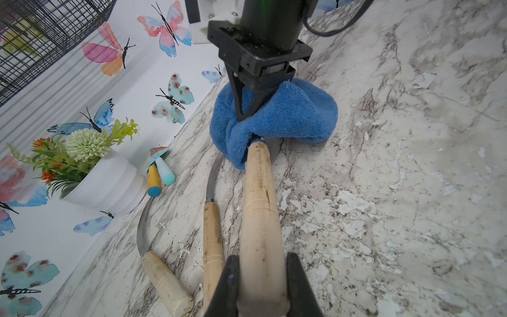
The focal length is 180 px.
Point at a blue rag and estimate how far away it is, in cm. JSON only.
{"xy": [300, 112], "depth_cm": 17.9}
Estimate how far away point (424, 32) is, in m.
0.24
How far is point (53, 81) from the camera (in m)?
0.39
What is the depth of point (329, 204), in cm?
18.4
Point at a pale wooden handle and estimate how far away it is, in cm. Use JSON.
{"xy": [178, 302], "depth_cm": 19.0}
